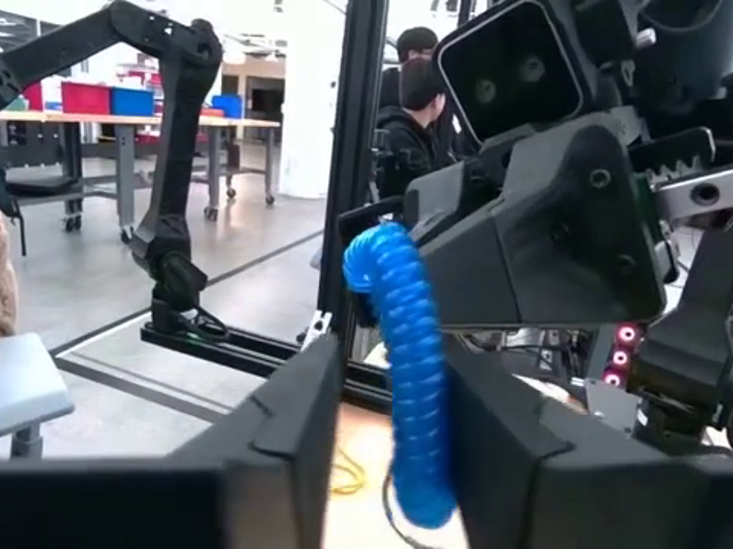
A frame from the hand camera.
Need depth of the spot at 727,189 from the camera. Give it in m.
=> 0.134 m
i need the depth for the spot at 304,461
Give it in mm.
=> 67 mm
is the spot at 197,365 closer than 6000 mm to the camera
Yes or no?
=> Yes
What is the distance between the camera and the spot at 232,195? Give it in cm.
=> 590.5 cm
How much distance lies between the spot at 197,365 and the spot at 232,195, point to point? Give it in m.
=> 3.921 m
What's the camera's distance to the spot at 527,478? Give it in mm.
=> 65 mm
